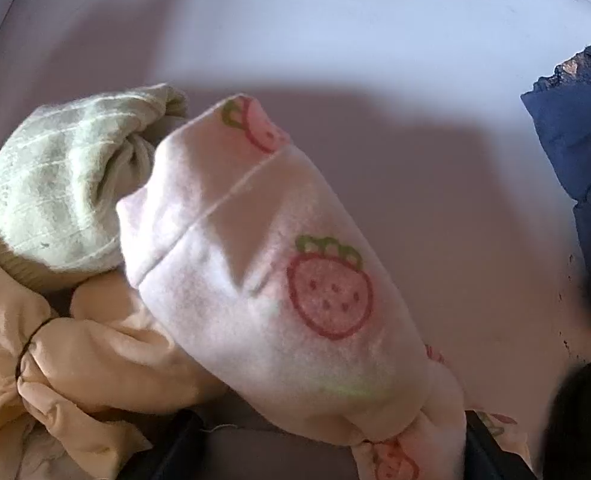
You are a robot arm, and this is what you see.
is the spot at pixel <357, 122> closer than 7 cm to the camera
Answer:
no
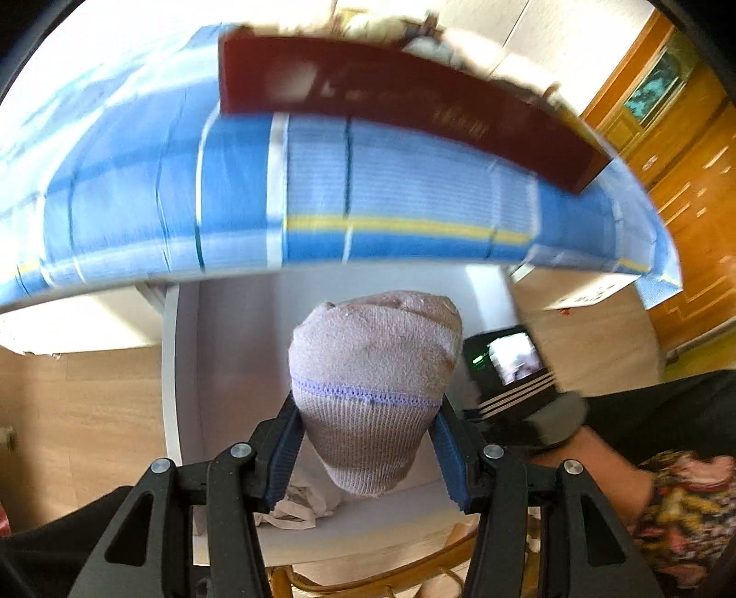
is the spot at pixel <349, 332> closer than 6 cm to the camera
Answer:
no
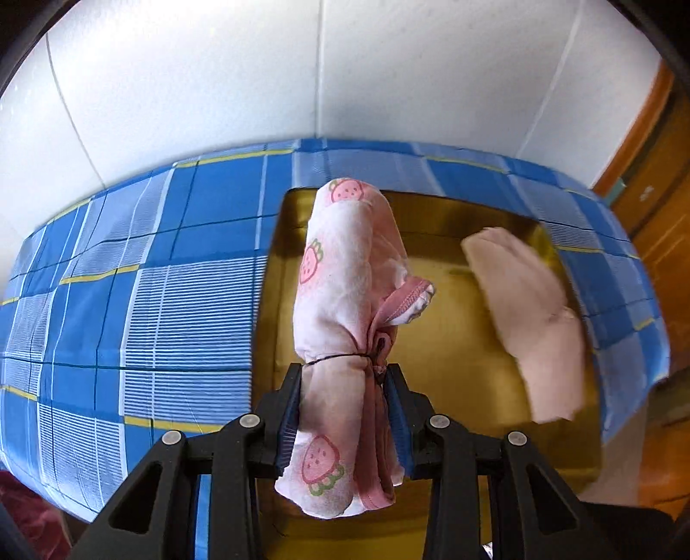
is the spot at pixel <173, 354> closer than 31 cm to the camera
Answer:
yes
